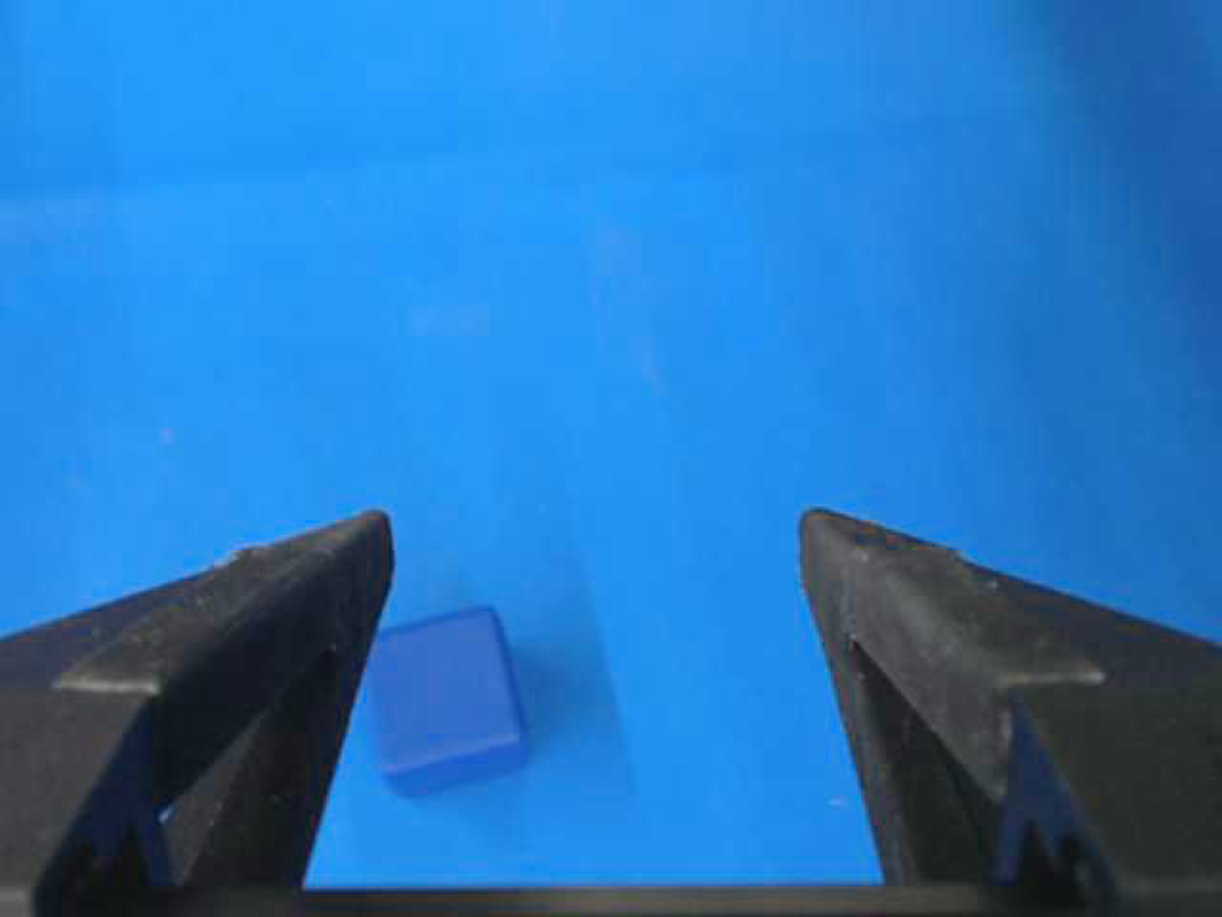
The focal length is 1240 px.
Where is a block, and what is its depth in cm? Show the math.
Position in the image: (449, 700)
Opposite edges: (422, 619), (463, 782)
Span in pixels = √((463 - 422)² + (782 - 619)²) = 168 px
True span ≈ 4.9 cm
Depth = focal length · true span / span in pixels = 1240 · 4.9 / 168 = 36.2 cm
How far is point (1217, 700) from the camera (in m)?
0.09
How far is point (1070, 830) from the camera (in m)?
0.08
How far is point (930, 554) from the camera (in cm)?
12.7
